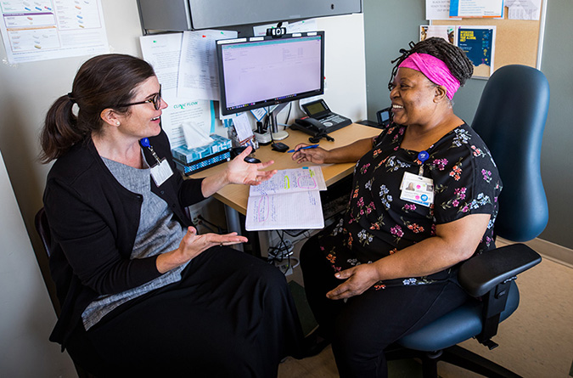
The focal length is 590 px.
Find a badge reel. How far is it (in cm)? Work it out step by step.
Location: (418, 185)
Edges: (417, 203), (421, 151)
Size in pixels = √((421 - 417)² + (203 - 151)²) = 52 px
Actual size ≈ 15.1 cm
Distance from the camera = focal length · actual size / size in pixels = 590 · 15.1 / 52 = 171.3 cm
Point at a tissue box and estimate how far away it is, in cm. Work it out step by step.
Location: (201, 150)
Edges: (173, 157), (231, 142)
Size in pixels = √((231 - 173)² + (157 - 142)²) = 60 px
Actual size ≈ 22.4 cm
Distance from the camera = focal length · actual size / size in pixels = 590 · 22.4 / 60 = 220.3 cm
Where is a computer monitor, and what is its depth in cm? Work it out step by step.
Location: (269, 70)
Edges: (219, 82), (323, 58)
Size in pixels = √((323 - 219)² + (82 - 58)²) = 107 px
Actual size ≈ 41.4 cm
Distance from the camera = focal length · actual size / size in pixels = 590 · 41.4 / 107 = 228.3 cm
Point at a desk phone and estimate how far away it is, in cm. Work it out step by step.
Location: (319, 119)
Edges: (294, 121), (351, 121)
Size in pixels = 351 - 294 = 57 px
Actual size ≈ 24.8 cm
Distance from the camera = focal length · actual size / size in pixels = 590 · 24.8 / 57 = 256.7 cm
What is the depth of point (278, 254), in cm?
274.7
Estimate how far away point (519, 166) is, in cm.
175.9
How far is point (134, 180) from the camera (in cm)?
178.4
